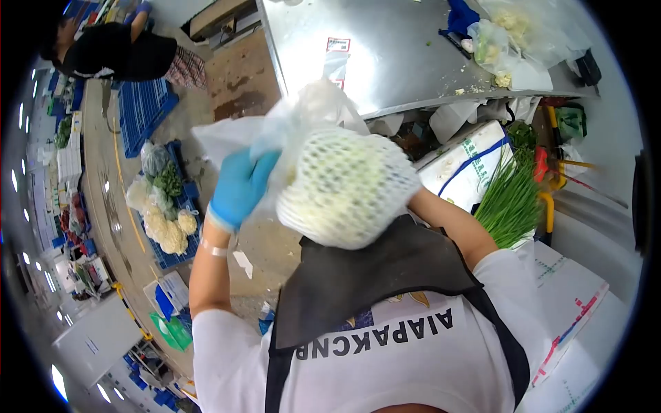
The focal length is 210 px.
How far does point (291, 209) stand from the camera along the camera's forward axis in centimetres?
27.3

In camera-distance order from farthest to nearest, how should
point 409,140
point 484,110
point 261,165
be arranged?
point 409,140, point 484,110, point 261,165

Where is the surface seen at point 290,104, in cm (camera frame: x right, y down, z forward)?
(-4.4, -12.2, 23.7)

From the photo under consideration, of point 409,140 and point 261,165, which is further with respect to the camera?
point 409,140

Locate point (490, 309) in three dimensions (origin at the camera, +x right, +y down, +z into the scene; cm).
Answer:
(17.5, 11.2, 15.4)

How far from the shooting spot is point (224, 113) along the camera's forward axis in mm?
869

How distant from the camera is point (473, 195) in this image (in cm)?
68.3

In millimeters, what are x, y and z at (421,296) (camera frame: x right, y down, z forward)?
(109, 106, 209)

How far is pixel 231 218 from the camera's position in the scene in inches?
10.25

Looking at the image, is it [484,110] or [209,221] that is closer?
[209,221]

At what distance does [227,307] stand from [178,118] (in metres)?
2.060

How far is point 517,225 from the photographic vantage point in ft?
1.988

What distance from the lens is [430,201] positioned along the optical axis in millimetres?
374

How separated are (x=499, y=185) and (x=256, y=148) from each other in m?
0.860

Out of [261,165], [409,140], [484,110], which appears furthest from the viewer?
[409,140]

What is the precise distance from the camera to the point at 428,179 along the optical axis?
0.704 metres

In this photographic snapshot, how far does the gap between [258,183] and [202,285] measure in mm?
203

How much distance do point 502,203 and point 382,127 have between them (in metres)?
0.583

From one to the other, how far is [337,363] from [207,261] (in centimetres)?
23.7

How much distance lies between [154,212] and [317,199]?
73.13 inches

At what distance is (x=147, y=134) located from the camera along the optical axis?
5.340 ft

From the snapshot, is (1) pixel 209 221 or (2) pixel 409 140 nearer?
(1) pixel 209 221

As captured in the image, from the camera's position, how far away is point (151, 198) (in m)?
1.456
